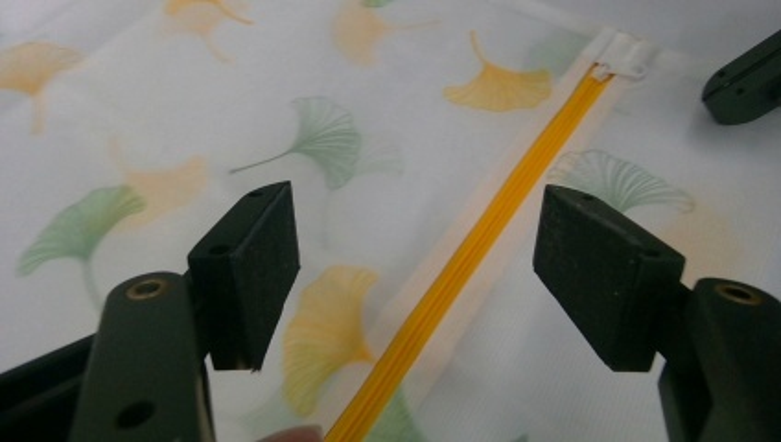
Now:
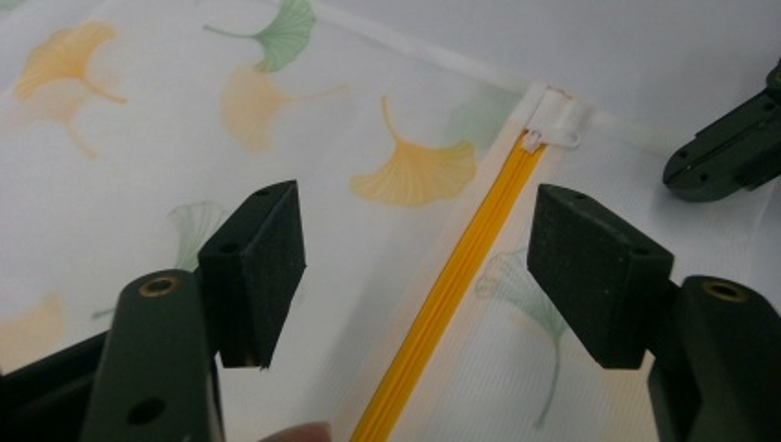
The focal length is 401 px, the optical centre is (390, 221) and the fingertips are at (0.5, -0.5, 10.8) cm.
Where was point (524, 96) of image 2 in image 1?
[596, 38]
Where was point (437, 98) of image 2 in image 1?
[519, 35]
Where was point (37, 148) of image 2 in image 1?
[182, 52]
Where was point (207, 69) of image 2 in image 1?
[320, 2]
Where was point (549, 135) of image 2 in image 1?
[617, 67]
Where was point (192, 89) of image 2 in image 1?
[308, 16]
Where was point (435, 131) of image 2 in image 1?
[517, 58]
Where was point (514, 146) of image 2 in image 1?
[585, 75]
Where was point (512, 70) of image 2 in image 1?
[588, 18]
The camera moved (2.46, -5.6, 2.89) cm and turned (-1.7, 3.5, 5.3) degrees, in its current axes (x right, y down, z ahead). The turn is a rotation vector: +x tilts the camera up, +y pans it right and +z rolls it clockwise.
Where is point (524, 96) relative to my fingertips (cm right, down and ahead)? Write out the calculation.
Same point in image 1: (596, 38)
Lens distortion: small
Without the rotation = (596, 38) rotated by (1.7, -3.5, -5.3) degrees = (551, 12)
Shift in y = 12 − 96 = -84 px
Pixels from centre = 12 − 221 = -209 px
Depth = (focal length × move down − pixels from centre × move ahead) ÷ shift = (401 × (-5.6) − (-209) × 2.89) ÷ (-84) = (-2245.6 − (-604.01)) ÷ (-84) = -1641.59 ÷ (-84) = 19.5 cm
Right of the camera = (x − centre x) × depth ÷ focal length = (524 − 390) × 19.5 ÷ 401 = 6.5 cm
Down from the camera = (y − centre y) × depth ÷ focal length = (96 − 221) × 19.5 ÷ 401 = -6.1 cm
From the fingertips = (right, down, depth) − fingertips = (6.5, -6.1, 19.5) − (0.5, -0.5, 10.8) = (6.0, -5.6, 8.7) cm
Between the fingers? no
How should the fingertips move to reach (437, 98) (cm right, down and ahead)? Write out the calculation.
Same point in image 1: (519, 35)
Lens distortion: small
Without the rotation = (519, 35) rotated by (1.7, -3.5, -5.3) degrees = (476, 13)
Shift in y = 13 − 98 = -85 px
Pixels from centre = 13 − 221 = -208 px
Depth = (focal length × move down − pixels from centre × move ahead) ÷ shift = (401 × (-5.6) − (-208) × 2.89) ÷ (-85) = (-2245.6 − (-601.12)) ÷ (-85) = -1644.48 ÷ (-85) = 19.3 cm
Right of the camera = (x − centre x) × depth ÷ focal length = (437 − 390) × 19.3 ÷ 401 = 2.3 cm
Down from the camera = (y − centre y) × depth ÷ focal length = (98 − 221) × 19.3 ÷ 401 = -5.9 cm
From the fingertips = (right, down, depth) − fingertips = (2.3, -5.9, 19.3) − (0.5, -0.5, 10.8) = (1.8, -5.4, 8.5) cm
Between the fingers? no
